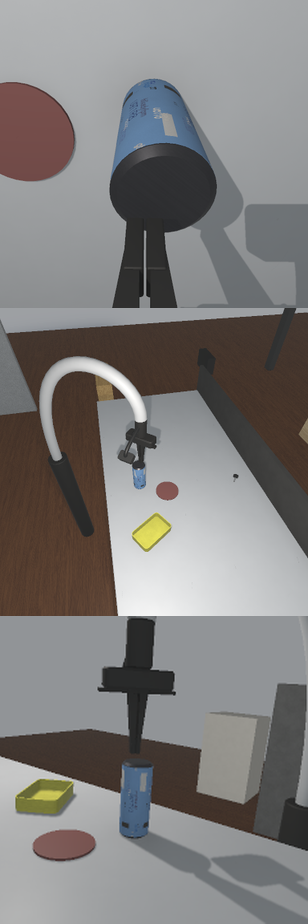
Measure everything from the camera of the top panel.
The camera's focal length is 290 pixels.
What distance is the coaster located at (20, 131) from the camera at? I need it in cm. 26.1 centimetres
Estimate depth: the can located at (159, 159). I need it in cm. 13.3 centimetres
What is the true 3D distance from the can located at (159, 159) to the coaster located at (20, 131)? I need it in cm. 18.1 centimetres
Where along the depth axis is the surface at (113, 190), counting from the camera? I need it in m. 0.141 metres
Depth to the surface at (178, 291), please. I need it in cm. 37.5 centimetres
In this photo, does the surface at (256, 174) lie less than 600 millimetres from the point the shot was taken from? yes
